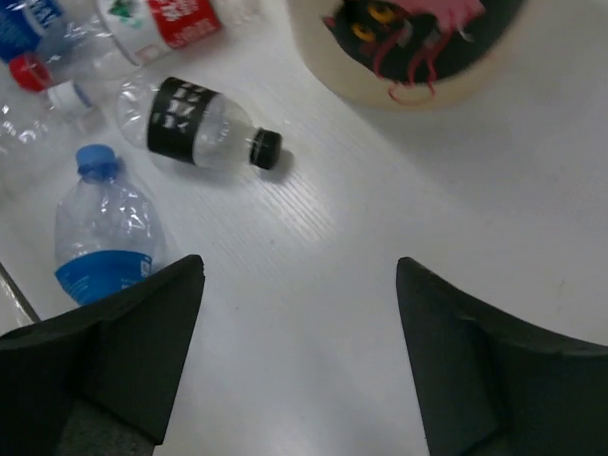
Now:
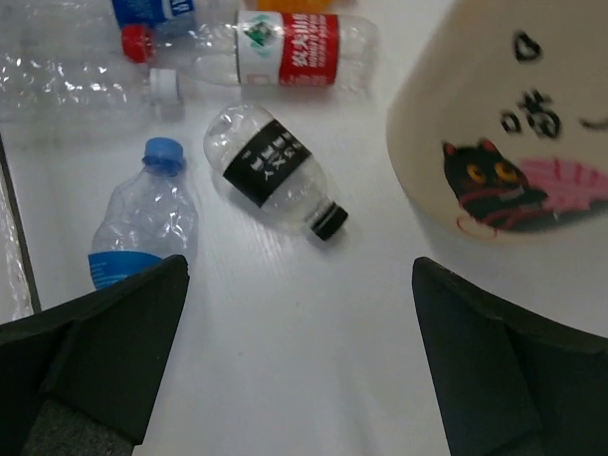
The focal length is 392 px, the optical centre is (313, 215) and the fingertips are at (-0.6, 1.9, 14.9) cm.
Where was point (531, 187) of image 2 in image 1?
[414, 15]
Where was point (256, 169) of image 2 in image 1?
[170, 127]
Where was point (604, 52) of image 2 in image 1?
out of view
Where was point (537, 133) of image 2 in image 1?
out of view
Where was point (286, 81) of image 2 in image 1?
[174, 41]
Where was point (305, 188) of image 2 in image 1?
[225, 126]
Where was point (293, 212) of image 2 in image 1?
[230, 156]
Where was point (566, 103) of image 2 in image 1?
out of view
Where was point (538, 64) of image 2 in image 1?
out of view
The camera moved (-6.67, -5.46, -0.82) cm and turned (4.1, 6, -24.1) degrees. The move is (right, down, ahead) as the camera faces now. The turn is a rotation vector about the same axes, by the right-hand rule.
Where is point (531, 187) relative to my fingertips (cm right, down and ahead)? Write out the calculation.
Match in image 1: (414, 15)
Lens distortion: small
Without the rotation = (414, 15) rotated by (-4.1, -6, 24.1) degrees = (433, 100)
Disparity in x = 433 - 531 = -98 px
Pixels from centre = 433 - 313 = 120 px
Depth = (focal length · move right - pixels from centre · move ahead) / disparity = (392 · (-6.67) - 120 · (-0.82)) / (-98) = (-2614.64 - (-98.4)) / (-98) = -2516.24 / (-98) = 25.7 cm
Right of the camera ≈ 14.5 cm
Down from the camera ≈ -1.8 cm
From the fingertips = (right, down, depth) - fingertips = (14.5, -1.8, 25.7) - (-0.6, 1.9, 14.9) = (15.1, -3.7, 10.8) cm
Between the fingers? no
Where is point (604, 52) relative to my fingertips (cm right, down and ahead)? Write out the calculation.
Match in image 1: out of view, so can't triangulate
Estimated depth ≈ 16.2 cm
Right of the camera ≈ 12.2 cm
Down from the camera ≈ -6.8 cm
From the fingertips = (right, down, depth) - fingertips = (12.2, -6.8, 16.2) - (-0.6, 1.9, 14.9) = (12.8, -8.7, 1.3) cm
Between the fingers? no
